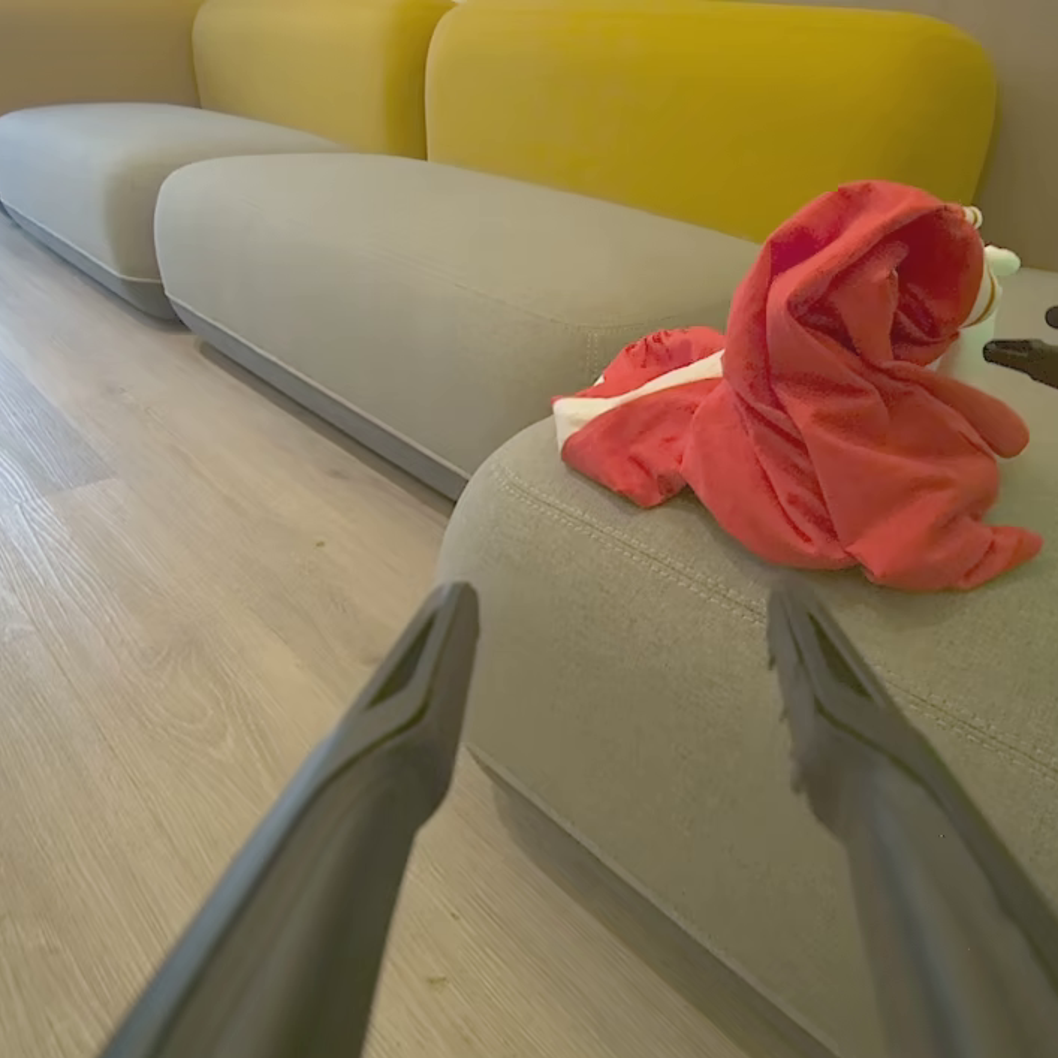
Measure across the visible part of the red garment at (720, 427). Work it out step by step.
Physical size: about 21.9 cm
Edges: (567, 462), (948, 377)
Size in pixels = sqrt((948 - 567)^2 + (462 - 377)^2) = 390 px
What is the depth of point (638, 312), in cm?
78.8
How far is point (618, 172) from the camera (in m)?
1.330
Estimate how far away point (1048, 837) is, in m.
0.301
